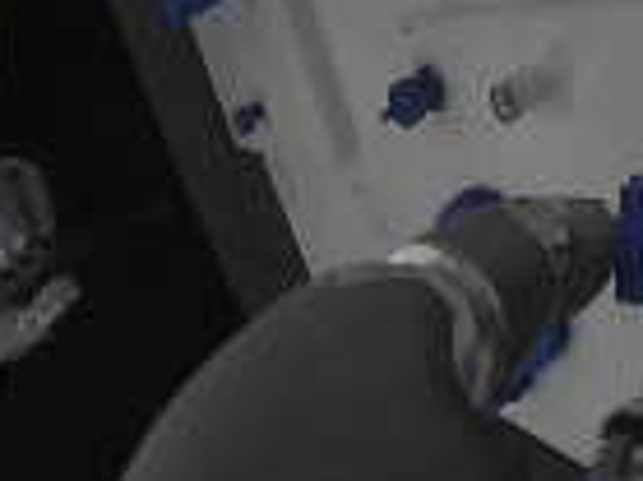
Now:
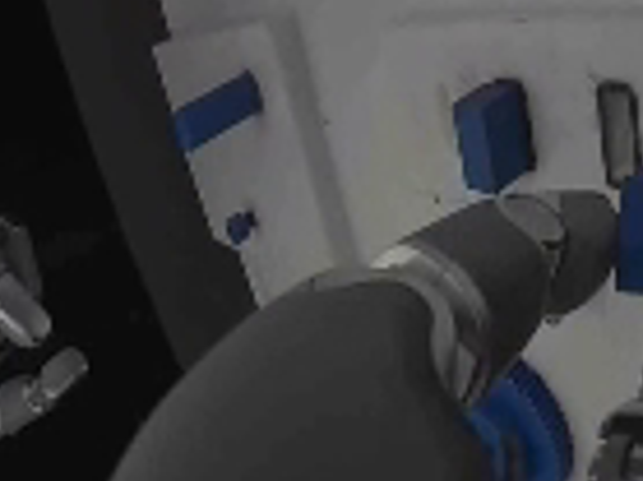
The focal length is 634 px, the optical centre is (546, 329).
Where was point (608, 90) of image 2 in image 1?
out of view
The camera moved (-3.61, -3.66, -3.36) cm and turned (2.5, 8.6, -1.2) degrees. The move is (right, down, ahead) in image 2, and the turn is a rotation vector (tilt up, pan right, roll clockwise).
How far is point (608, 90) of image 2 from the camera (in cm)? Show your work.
Same point in image 1: out of view, so can't triangulate
Depth by eye ≈ 15.5 cm
